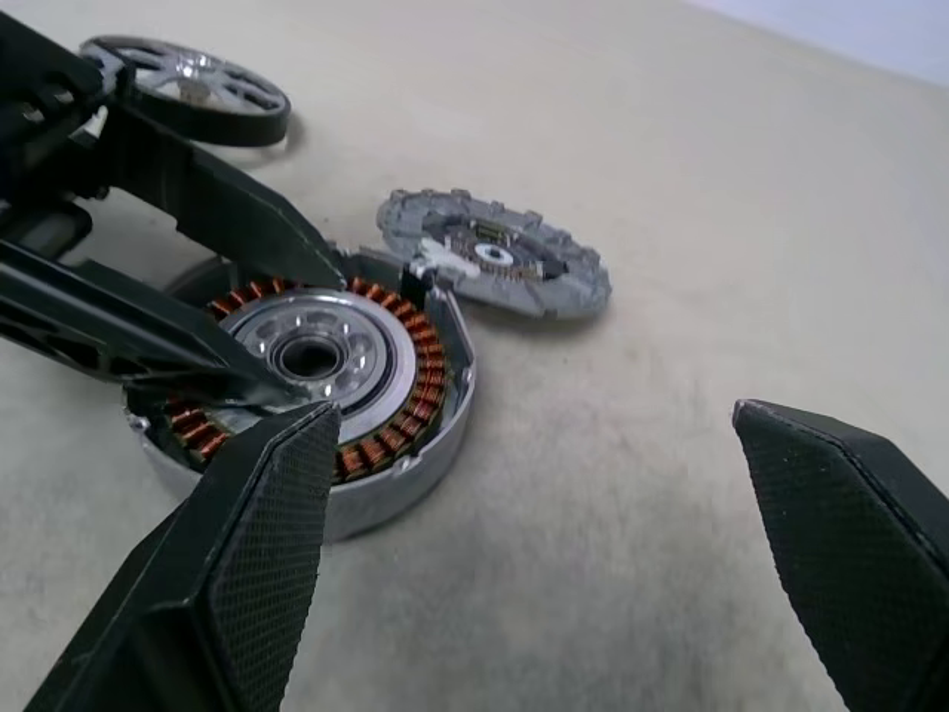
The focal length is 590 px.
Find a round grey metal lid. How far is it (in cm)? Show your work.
Location: (515, 258)
Opposite edges: (376, 216), (610, 289)
Size in pixels = √((610 - 376)² + (289 - 216)²) = 245 px
Actual size ≈ 7.0 cm
Depth = focal length · actual size / size in pixels = 590 · 7.0 / 245 = 16.9 cm
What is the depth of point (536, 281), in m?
0.161
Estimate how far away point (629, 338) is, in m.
0.174
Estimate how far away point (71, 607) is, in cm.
9.9
